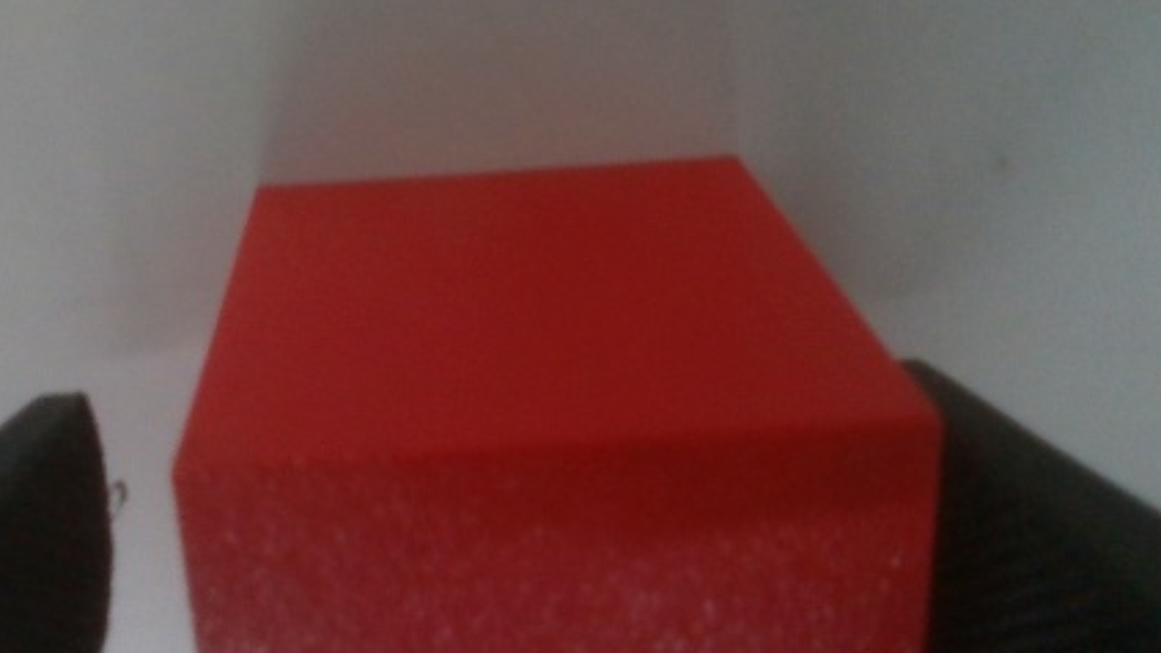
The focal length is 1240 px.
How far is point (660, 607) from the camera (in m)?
0.09
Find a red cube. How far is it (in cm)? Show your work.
Position in the image: (553, 393)
Edge pixels: (193, 404), (929, 404)
Size in the image = 929 - 193 = 736 px
Actual size ~ 5.5 cm
Depth = focal length * actual size / size in the image = 1240 * 5.5 / 736 = 9.3 cm
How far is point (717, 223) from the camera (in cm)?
12.2
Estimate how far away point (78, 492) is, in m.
0.11
